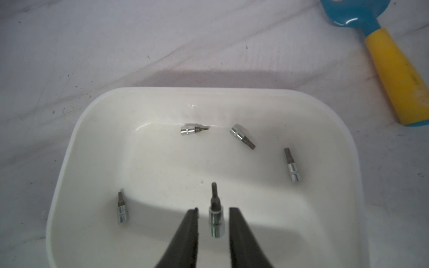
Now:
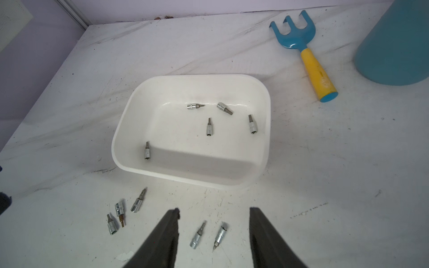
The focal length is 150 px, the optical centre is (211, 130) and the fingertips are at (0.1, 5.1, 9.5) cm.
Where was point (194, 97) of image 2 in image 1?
[192, 115]
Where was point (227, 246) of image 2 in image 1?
out of view
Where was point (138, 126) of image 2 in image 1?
[101, 166]
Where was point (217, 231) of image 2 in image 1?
out of view
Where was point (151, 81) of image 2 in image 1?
[111, 97]
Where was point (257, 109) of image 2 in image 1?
[300, 141]
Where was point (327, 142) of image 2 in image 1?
[418, 199]
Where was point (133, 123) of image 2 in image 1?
[91, 163]
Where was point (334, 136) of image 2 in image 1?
[427, 187]
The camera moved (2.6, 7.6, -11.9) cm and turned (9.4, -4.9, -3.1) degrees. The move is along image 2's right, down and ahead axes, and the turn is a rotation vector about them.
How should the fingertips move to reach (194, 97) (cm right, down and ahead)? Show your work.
In image 1: (192, 115)
Lens distortion: small
Without the rotation = (192, 115) rotated by (-9.4, 4.9, 3.1) degrees = (205, 139)
Disparity in y = 139 − 97 = 42 px
Pixels from centre = 139 − 130 = 9 px
Depth = (focal length × move down − pixels from centre × move ahead) ÷ disparity = (150 × 7.6 − 9 × (-11.9)) ÷ 42 = (1140 − (-107.1)) ÷ 42 = 1247.1 ÷ 42 = 29.7 cm
Right of the camera ≈ -3.4 cm
Down from the camera ≈ -6.3 cm
From the fingertips = (right, down, depth) − fingertips = (-3.4, -6.3, 29.7) − (0.1, 5.1, 9.5) = (-3.5, -11.4, 20.2) cm
Between the fingers? no
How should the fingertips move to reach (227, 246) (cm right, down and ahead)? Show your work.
In image 1: out of view, so can't triangulate
Estimated depth ≈ 21.4 cm
Right of the camera ≈ 2.2 cm
Down from the camera ≈ 15.3 cm
From the fingertips = (right, down, depth) − fingertips = (2.2, 15.3, 21.4) − (0.1, 5.1, 9.5) = (2.1, 10.2, 11.9) cm
Between the fingers? no
